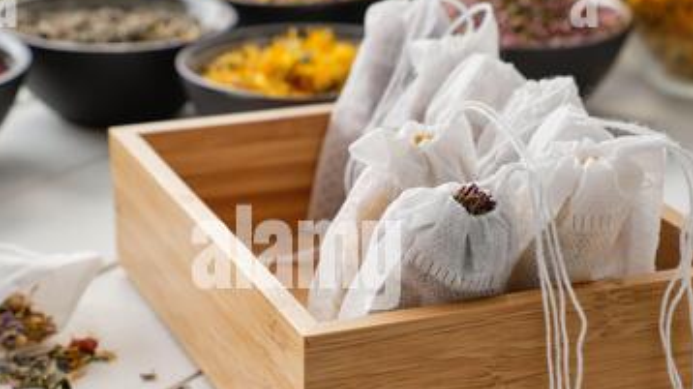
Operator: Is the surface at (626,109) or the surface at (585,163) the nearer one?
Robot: The surface at (585,163).
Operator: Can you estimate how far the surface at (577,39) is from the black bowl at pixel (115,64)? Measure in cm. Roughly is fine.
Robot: The distance is about 23 cm.
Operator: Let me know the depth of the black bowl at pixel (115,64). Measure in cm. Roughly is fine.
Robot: Maybe 112 cm.
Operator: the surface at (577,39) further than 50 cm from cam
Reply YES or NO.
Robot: YES
